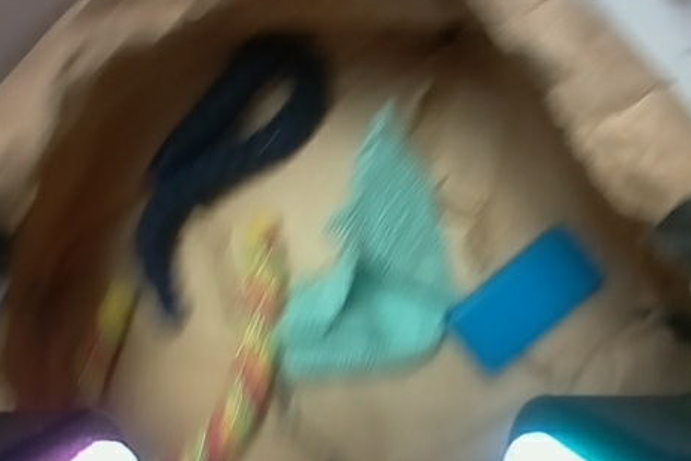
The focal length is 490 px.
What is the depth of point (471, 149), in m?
0.206
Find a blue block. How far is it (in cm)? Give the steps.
Location: (526, 299)
Endpoints: (467, 349), (583, 250)
Size in the image = √((583 − 467)² + (349 − 250)²) = 153 px
Actual size ≈ 6.2 cm
Depth = focal length × actual size ÷ size in the image = 490 × 6.2 ÷ 153 = 19.9 cm
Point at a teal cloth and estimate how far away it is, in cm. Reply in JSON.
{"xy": [375, 278], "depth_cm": 19.8}
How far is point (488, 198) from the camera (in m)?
0.204
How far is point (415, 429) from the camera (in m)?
0.194
